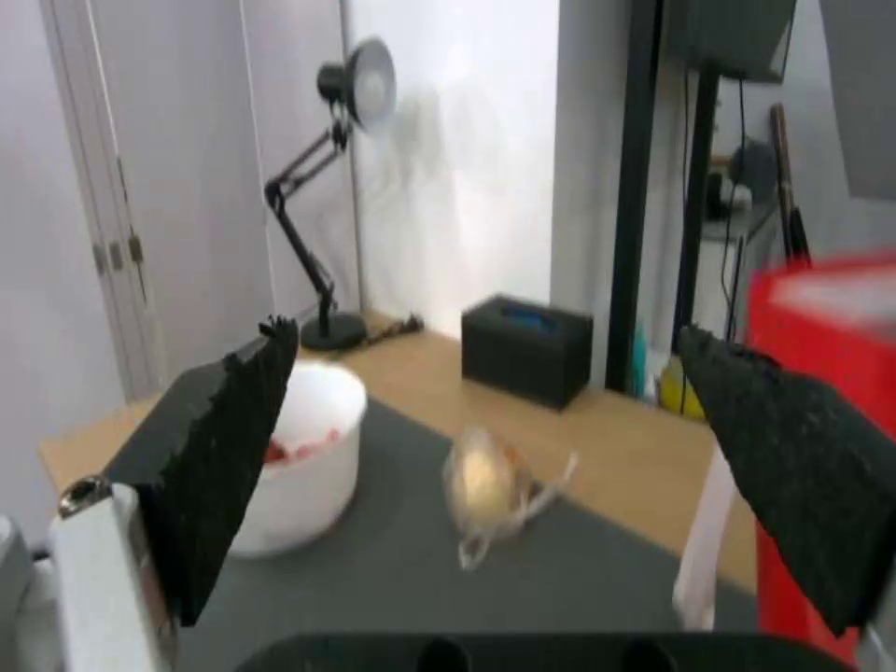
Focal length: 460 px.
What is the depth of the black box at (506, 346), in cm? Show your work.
True span ≈ 22.8 cm
Opposite edges: (462, 336), (590, 367)
Span in pixels = √((590 − 462)² + (367 − 336)²) = 132 px
Depth = focal length × true span ÷ span in pixels = 460 × 22.8 ÷ 132 = 79.5 cm
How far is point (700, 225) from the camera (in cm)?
125.4
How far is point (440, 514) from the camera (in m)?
0.562
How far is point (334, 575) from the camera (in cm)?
49.2
